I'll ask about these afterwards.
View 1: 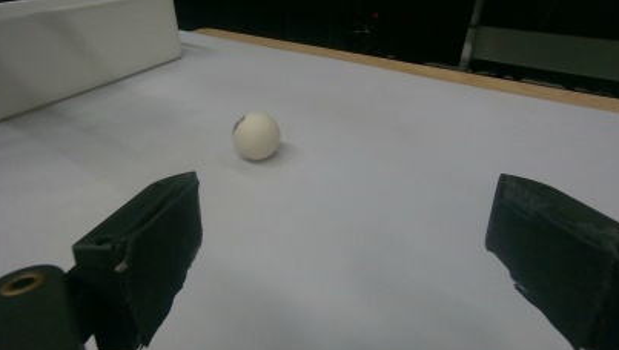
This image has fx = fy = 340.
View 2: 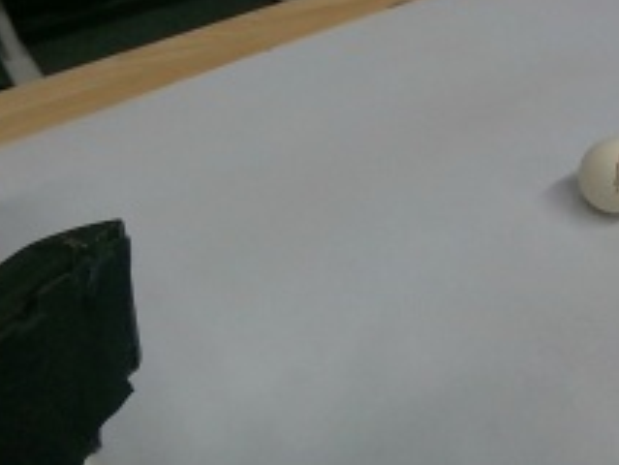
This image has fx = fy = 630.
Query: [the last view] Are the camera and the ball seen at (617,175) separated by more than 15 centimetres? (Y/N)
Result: Y
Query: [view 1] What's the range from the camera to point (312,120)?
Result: Estimated at 34.0 centimetres.
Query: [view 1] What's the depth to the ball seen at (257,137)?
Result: Its depth is about 26.4 centimetres.
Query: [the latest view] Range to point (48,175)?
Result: Depth: 37.3 centimetres.
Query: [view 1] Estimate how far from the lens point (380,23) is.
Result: It's 178.9 centimetres away.
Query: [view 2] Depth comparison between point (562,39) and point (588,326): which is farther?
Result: The more distant is point (562,39).
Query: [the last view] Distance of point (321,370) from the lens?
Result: Its depth is about 26.7 centimetres.
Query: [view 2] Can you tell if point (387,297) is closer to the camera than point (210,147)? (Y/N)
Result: Y
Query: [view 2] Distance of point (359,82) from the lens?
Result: Close to 42.4 centimetres.
